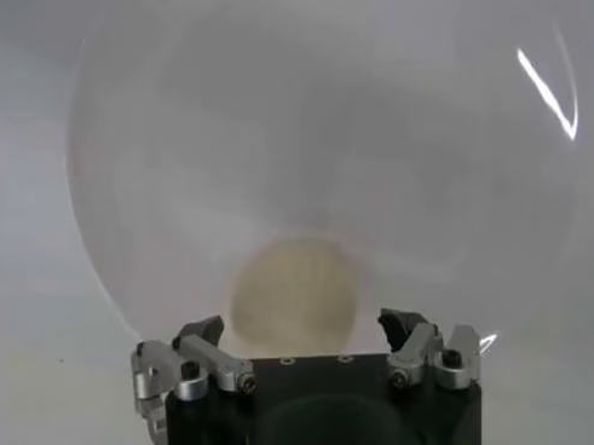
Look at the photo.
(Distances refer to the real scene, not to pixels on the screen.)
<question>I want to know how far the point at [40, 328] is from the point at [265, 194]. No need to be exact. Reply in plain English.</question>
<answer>Straight-line distance, the point at [40, 328] to the point at [265, 194]: 17 centimetres.</answer>
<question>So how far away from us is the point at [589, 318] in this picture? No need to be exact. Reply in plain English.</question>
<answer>From where the picture was taken, the point at [589, 318] is about 30 centimetres away.</answer>
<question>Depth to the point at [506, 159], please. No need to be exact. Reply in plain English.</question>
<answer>Seen from the camera, the point at [506, 159] lies at a depth of 28 centimetres.</answer>
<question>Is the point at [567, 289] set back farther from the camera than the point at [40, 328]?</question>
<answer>yes</answer>
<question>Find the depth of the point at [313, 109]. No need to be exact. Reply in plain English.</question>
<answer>From the lens, the point at [313, 109] is about 26 centimetres away.</answer>
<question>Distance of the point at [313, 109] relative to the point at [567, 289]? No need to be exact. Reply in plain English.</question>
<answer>The distance separating the point at [567, 289] and the point at [313, 109] is roughly 23 centimetres.</answer>
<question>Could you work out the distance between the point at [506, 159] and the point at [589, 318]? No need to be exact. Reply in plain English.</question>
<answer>As the crow flies, the point at [506, 159] to the point at [589, 318] is 14 centimetres.</answer>
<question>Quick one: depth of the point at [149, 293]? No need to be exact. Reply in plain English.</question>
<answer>The distance from the camera to the point at [149, 293] is 25 centimetres.</answer>
